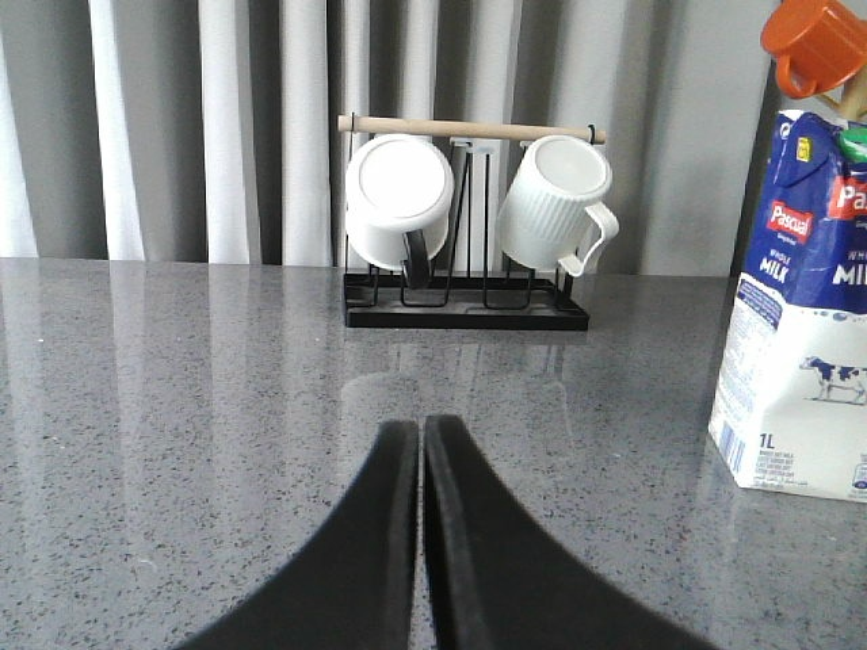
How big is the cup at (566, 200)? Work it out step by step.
True span ≈ 11.6 cm
Endpoints: (537, 268), (591, 147)
Span in pixels = sqrt((591 - 537)^2 + (268 - 147)^2) = 133 px
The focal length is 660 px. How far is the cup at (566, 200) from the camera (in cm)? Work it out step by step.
Depth = focal length * true span / span in pixels = 660 * 11.6 / 133 = 57.6 cm
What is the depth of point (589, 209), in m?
0.550
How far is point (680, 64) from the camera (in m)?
0.767
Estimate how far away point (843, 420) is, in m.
0.350
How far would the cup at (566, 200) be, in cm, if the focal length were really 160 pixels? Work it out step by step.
Depth = focal length * true span / span in pixels = 160 * 11.6 / 133 = 14.0 cm
